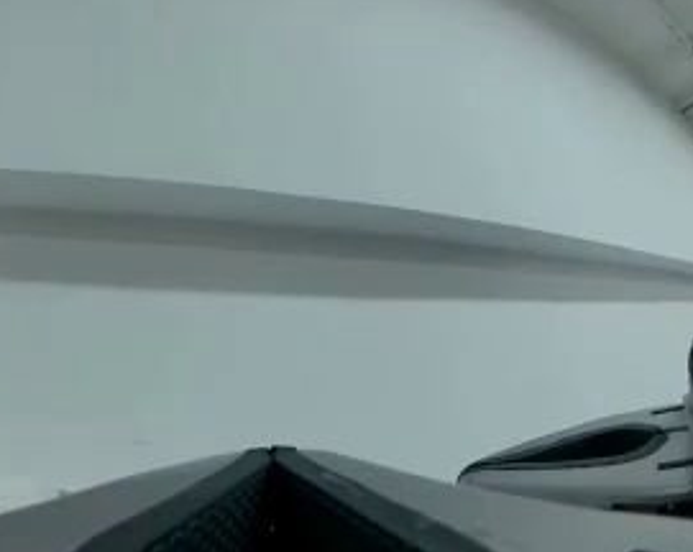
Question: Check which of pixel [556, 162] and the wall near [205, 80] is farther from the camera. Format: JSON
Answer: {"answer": "pixel [556, 162]"}

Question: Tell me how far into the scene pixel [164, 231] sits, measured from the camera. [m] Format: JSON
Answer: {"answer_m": 0.710}

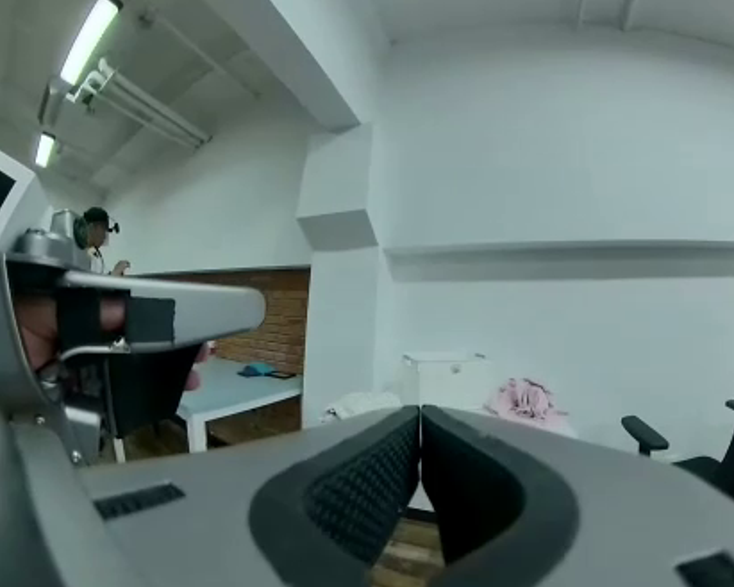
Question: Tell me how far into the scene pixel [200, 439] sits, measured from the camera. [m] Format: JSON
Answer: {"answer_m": 0.943}

